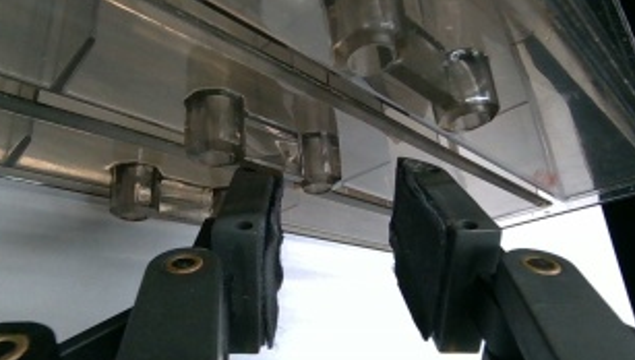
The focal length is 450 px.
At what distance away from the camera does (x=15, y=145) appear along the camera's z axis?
79 millimetres

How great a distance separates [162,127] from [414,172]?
0.049m

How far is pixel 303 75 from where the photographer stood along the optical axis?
0.067 metres

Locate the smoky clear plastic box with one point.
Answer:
(303, 69)

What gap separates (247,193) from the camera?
0.083m

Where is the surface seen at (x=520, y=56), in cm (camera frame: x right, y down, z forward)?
(3.3, -2.0, 7.5)

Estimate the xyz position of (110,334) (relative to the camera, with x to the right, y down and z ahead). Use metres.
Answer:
(-0.028, 0.021, 0.060)

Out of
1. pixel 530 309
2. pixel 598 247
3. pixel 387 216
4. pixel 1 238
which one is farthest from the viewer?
pixel 598 247

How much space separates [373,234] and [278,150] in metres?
0.085

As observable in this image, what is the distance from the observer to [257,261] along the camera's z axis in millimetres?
72

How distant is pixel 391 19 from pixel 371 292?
13.6cm

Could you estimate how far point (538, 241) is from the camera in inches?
13.07

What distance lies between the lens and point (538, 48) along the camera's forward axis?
0.073 meters

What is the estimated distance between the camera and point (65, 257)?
0.101 m

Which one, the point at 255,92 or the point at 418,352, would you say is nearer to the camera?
the point at 255,92

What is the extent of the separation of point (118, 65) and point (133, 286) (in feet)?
0.220

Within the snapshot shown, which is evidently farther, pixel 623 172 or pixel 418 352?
pixel 418 352

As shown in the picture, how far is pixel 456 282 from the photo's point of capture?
7.4 cm
